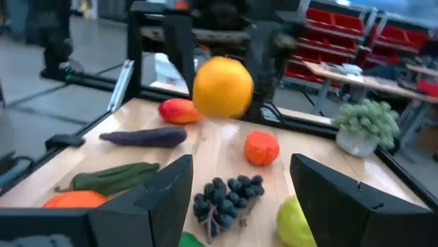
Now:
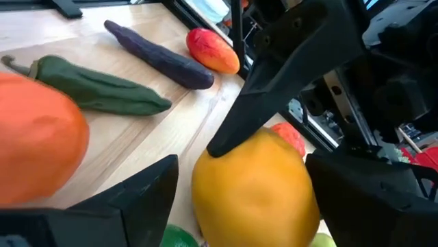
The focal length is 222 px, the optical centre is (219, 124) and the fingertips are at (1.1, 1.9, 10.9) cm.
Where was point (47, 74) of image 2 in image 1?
[79, 185]
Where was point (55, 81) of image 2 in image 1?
[85, 186]
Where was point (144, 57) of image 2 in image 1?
[133, 143]
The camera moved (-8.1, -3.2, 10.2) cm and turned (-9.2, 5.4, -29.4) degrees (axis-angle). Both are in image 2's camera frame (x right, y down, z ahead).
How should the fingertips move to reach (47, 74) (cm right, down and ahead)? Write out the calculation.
Match in image 1: (79, 185)
Lens distortion: small
With the camera's turn undone = (79, 185) rotated by (9.2, -5.4, 29.4) degrees = (45, 66)
Shift in y = 66 - 74 = -8 px, too small to triangulate
Estimated depth ≈ 17.2 cm
Right of the camera ≈ -13.5 cm
Down from the camera ≈ -3.9 cm
From the fingertips = (right, down, depth) - fingertips = (-13.5, -3.9, 17.2) - (1.1, 1.9, 10.9) = (-14.6, -5.8, 6.3) cm
Between the fingers? no
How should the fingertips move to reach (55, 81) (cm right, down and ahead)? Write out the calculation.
Match in image 1: (85, 186)
Lens distortion: small
With the camera's turn undone = (85, 186) rotated by (9.2, -5.4, 29.4) degrees = (51, 71)
Shift in y = 71 - 81 = -10 px
Pixels from centre = 71 - 124 = -53 px
Depth = (focal length · move down - pixels from centre · move ahead) / shift = (222 · (-3.2) - (-53) · 10.2) / (-10) = (-710.4 - (-540.6)) / (-10) = -169.8 / (-10) = 17.0 cm
Right of the camera ≈ -12.8 cm
Down from the camera ≈ -3.3 cm
From the fingertips = (right, down, depth) - fingertips = (-12.8, -3.3, 17.0) - (1.1, 1.9, 10.9) = (-13.9, -5.2, 6.1) cm
Between the fingers? no
